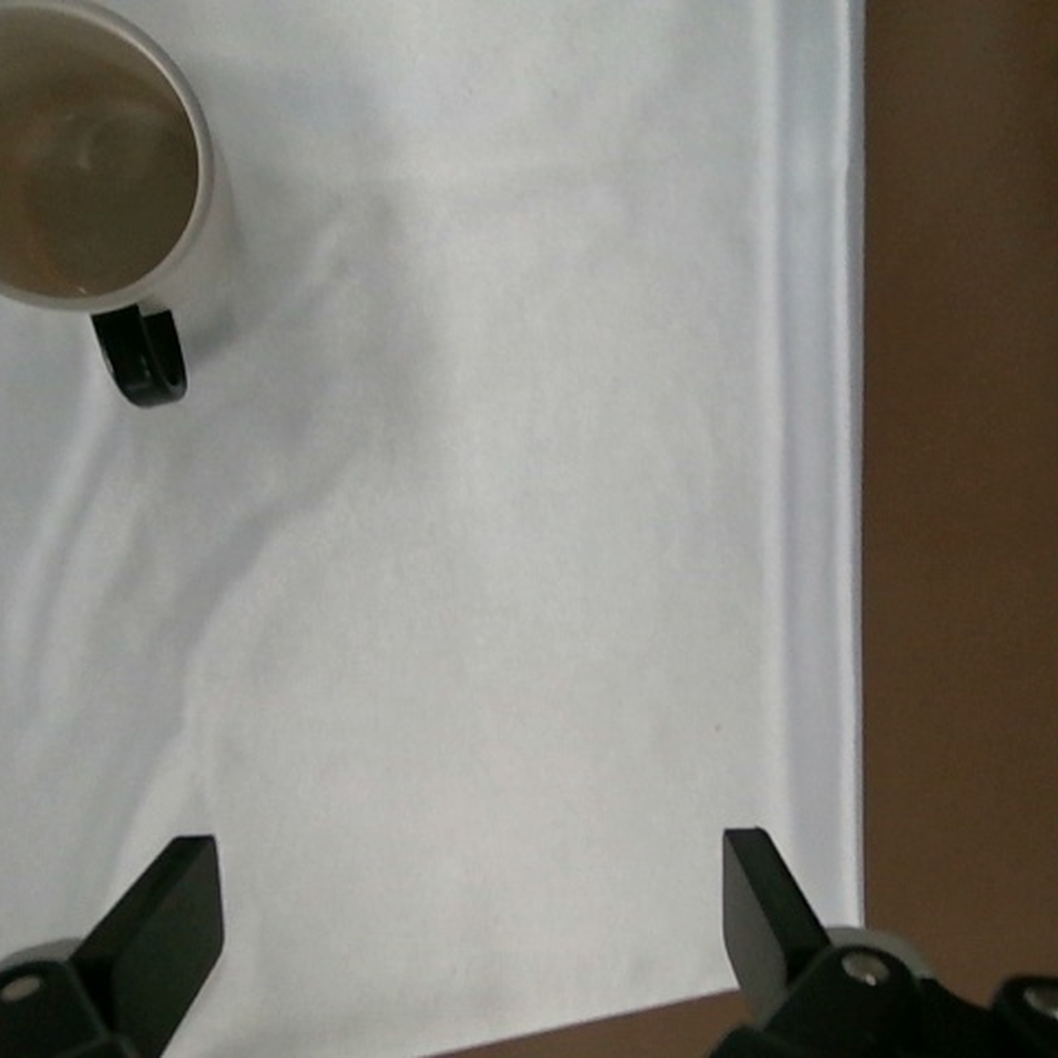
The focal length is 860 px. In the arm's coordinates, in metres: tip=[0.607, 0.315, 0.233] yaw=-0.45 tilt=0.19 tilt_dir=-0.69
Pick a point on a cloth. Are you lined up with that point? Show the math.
Cloth: pixel (459, 611)
Going straight down, the gripper lands at: (405, 583)
Offset right in the image ≈ 0.025 m
Offset up in the image ≈ -0.015 m
Image right, in the arm's axes = (cos(yaw), sin(yaw)) = (cos(-0.45), sin(-0.45)) = (0.900, -0.435)
Image up, in the arm's axes = (-sin(yaw), cos(yaw)) = (0.435, 0.900)
Move = offset right · image right + offset up · image up = 0.025 · (0.900, -0.435) + (-0.015) · (0.435, 0.900) = (0.016, -0.024) m
Goal = tip + move = (0.607, 0.315) + (0.016, -0.024) = (0.623, 0.291) m
Distance to move = √(0.016² + (-0.024)²) = 0.029 m
Lined up (within 0.02 m)? 0.029 ≥ 0.02, so no
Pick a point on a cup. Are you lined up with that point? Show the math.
Cup: pixel (51, 159)
Going straight down, the gripper lands at: (405, 583)
Offset right in the image ≈ -0.131 m
Offset up in the image ≈ 0.179 m
Image right, in the arm's axes = (cos(yaw), sin(yaw)) = (cos(-0.45), sin(-0.45)) = (0.900, -0.435)
Image up, in the arm's axes = (-sin(yaw), cos(yaw)) = (0.435, 0.900)
Move = offset right · image right + offset up · image up = -0.131 · (0.900, -0.435) + 0.179 · (0.435, 0.900) = (-0.040, 0.218) m
Goal = tip + move = (0.607, 0.315) + (-0.040, 0.218) = (0.567, 0.533) m
Distance to move = √((-0.040)² + 0.218²) = 0.222 m
Lined up (within 0.02 m)? 0.222 ≥ 0.02, so no
